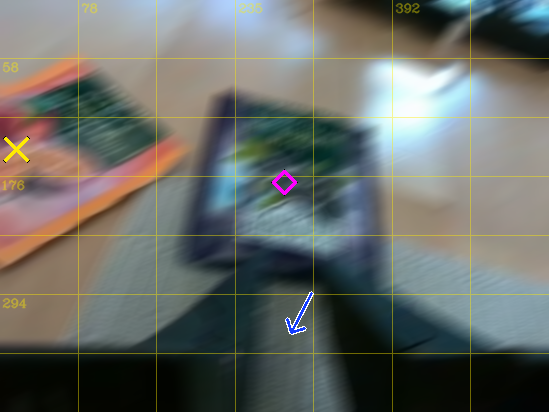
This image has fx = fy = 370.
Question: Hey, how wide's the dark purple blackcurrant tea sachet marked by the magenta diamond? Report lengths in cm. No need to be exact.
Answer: 6 centimeters.

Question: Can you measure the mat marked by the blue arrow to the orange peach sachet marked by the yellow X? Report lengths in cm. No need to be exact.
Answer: 10 centimeters.

